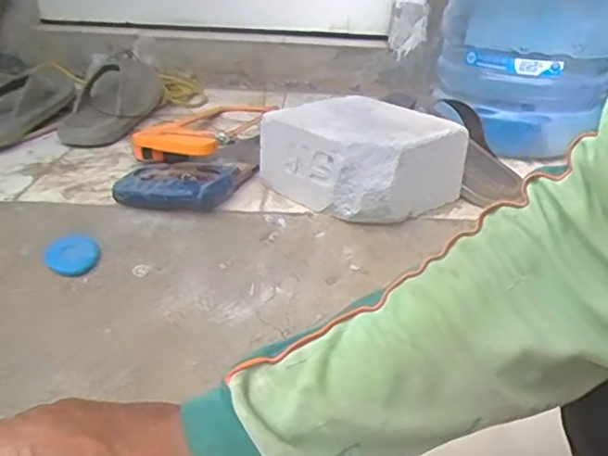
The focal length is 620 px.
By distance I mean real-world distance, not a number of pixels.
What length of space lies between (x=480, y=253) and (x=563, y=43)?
665 millimetres

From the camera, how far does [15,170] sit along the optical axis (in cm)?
83.3

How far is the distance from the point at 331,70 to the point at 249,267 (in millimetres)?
712

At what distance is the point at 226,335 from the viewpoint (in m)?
0.622

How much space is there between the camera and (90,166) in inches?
33.43

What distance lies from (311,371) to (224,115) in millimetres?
834

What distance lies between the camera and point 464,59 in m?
0.944

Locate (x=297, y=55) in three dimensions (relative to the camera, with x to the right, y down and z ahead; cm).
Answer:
(-1.2, -35.2, 126.4)

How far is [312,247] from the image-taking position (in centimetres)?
71.3

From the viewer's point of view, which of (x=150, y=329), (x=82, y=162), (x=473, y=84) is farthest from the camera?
(x=473, y=84)

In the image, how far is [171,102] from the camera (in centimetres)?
113.7

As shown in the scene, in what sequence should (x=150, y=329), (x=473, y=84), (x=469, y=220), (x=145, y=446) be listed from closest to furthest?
(x=145, y=446)
(x=150, y=329)
(x=469, y=220)
(x=473, y=84)

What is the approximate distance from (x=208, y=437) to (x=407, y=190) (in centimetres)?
46.2

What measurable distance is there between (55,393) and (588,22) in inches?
32.07

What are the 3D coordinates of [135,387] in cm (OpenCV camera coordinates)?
(-15.6, 14.9, 57.6)

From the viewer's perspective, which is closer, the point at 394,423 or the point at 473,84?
the point at 394,423

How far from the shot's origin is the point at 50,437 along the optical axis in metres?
0.296

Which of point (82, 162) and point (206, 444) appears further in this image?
point (82, 162)

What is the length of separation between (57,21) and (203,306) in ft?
2.992

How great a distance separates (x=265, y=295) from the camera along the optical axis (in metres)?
0.655

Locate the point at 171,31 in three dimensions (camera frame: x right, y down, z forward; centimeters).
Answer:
(-26.4, -39.2, 123.8)

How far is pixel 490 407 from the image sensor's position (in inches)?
12.76
